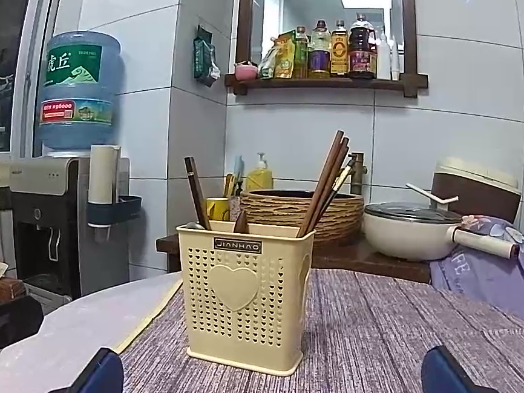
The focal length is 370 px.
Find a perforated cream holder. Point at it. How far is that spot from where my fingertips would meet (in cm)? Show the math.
Where the fingertips would meet: pixel (273, 343), depth ~ 12.9 cm
Perforated cream holder: pixel (245, 283), depth ~ 38.3 cm
Ahead = object depth - fingertip depth = 38.3 - 12.9 = 25.4 cm
Right of the fingertips ~ -2.7 cm
Down from the fingertips ~ 0.8 cm
Total distance = sqrt(ahead**2 + right**2 + down**2) = sqrt(25.4**2 + (-2.7)**2 + 0.8**2) = 25.6 cm
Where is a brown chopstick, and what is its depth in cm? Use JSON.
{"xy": [191, 174], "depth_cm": 44.1}
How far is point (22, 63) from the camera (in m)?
1.00
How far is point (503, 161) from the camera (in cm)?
115.8
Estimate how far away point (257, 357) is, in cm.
40.0
